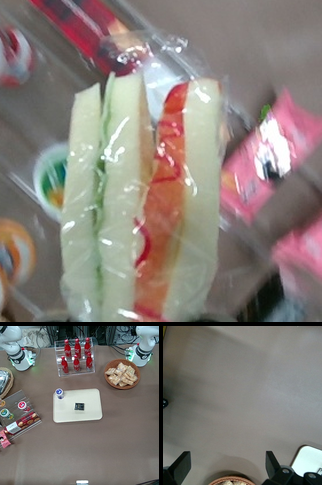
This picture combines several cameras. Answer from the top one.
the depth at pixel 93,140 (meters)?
~0.146 meters
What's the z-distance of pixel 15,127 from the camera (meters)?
~0.494 meters
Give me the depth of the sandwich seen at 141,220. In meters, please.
~0.130 meters
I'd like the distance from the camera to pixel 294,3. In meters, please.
~0.455 meters
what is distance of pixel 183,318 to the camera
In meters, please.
~0.117 meters
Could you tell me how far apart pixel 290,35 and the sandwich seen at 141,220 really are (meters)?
~0.391 meters
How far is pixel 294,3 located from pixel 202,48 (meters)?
~0.109 meters
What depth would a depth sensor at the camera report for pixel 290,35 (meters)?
~0.461 meters
